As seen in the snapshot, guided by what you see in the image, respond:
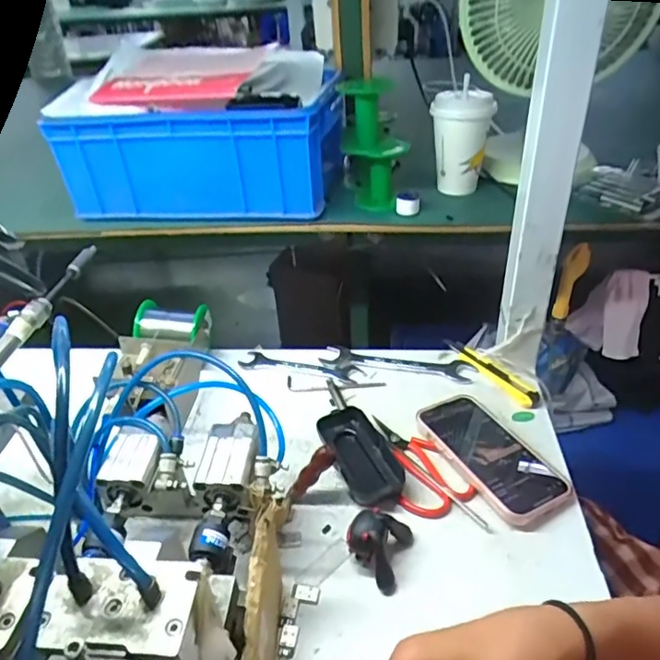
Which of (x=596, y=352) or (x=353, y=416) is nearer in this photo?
(x=353, y=416)

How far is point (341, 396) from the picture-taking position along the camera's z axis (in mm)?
618

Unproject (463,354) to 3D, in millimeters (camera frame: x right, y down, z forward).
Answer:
(158, 29, 658)

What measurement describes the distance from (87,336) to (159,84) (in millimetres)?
720

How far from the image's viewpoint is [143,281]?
212.3 centimetres

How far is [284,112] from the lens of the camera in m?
0.60

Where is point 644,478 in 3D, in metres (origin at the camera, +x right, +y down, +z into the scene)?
(0.589, 0.279, 1.037)

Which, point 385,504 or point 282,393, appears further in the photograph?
point 282,393

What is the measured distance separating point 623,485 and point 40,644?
1.08 meters

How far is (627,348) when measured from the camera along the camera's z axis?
0.89 metres

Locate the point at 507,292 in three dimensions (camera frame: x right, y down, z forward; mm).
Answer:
(193, -41, 603)

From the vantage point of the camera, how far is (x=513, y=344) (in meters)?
0.62

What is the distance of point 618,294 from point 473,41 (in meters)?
0.48

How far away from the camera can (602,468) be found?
3.384ft

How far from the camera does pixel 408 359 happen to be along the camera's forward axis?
67.9cm

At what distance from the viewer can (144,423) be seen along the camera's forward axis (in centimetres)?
45.1

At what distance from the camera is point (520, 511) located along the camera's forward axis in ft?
1.57

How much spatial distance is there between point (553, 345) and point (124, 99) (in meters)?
0.76

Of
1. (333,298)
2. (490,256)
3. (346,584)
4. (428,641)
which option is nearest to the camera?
(428,641)

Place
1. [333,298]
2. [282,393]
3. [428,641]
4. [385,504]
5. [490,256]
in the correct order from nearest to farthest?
[428,641]
[385,504]
[282,393]
[490,256]
[333,298]

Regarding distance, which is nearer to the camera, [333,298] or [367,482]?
[367,482]

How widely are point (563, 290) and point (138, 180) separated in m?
0.66

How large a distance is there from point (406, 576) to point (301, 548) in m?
0.09
